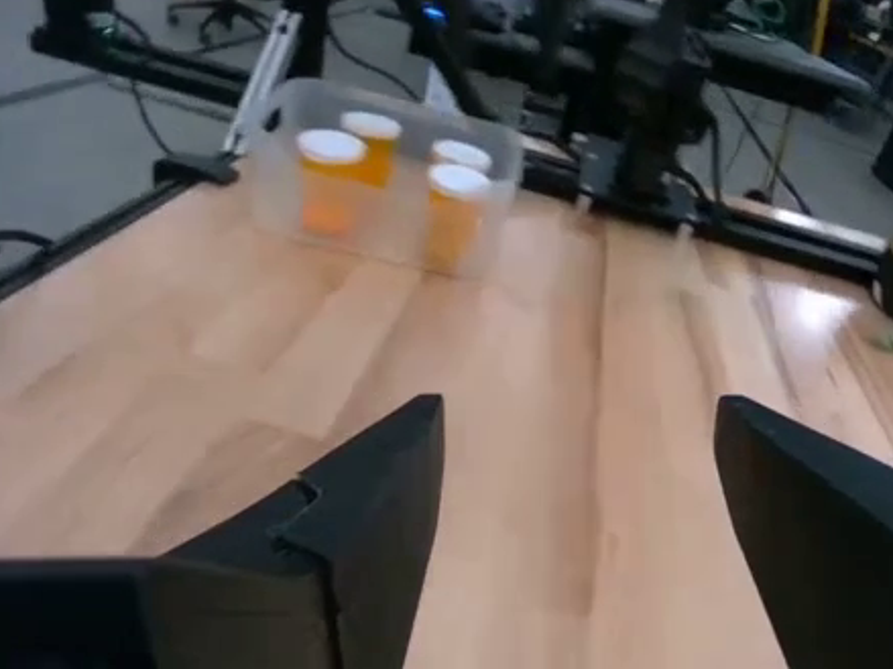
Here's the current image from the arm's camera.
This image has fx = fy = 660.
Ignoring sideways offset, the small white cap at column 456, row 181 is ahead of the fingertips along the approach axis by 37.0 centimetres.
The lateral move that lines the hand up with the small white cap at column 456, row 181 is 6.1 centimetres to the left.
